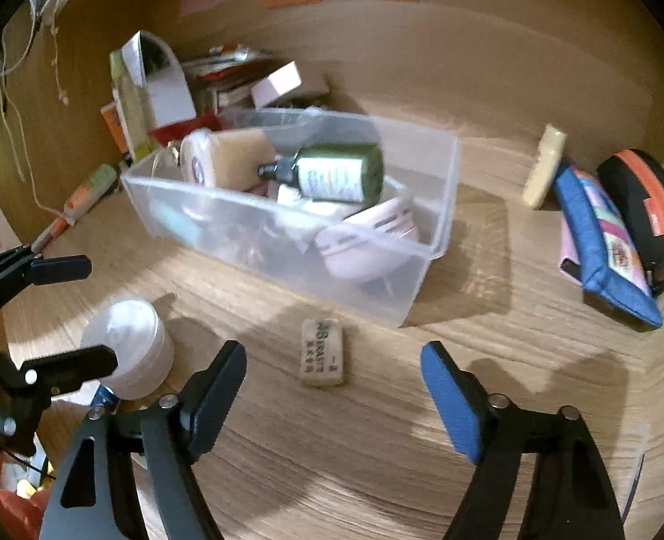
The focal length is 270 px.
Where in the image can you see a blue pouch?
(604,242)

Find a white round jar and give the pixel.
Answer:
(128,340)

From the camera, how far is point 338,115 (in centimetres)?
23.3

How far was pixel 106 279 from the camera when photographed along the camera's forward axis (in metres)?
0.205

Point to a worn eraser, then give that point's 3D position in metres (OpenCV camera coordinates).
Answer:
(321, 351), at (-0.006, 0.045, 0.149)

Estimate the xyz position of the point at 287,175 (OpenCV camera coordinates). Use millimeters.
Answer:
(-31, -66, 183)

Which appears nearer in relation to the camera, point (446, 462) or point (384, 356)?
point (446, 462)

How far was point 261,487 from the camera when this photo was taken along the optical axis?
0.105m

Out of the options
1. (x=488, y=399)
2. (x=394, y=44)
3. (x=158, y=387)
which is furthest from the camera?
(x=394, y=44)

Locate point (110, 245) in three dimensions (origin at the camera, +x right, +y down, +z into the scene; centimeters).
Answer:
(-25.4, -2.9, 23.8)

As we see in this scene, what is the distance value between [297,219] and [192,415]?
98mm

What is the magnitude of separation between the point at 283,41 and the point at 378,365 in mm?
402

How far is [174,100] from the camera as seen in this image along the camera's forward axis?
10.14 inches

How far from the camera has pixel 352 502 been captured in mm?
100

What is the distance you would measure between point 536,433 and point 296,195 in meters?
0.191

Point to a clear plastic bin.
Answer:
(441, 211)

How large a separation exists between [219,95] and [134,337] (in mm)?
287

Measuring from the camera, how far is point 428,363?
103mm

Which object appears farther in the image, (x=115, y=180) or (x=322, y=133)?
(x=115, y=180)

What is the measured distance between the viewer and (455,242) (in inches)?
8.62

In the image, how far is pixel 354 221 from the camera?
0.474 feet

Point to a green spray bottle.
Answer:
(337,173)
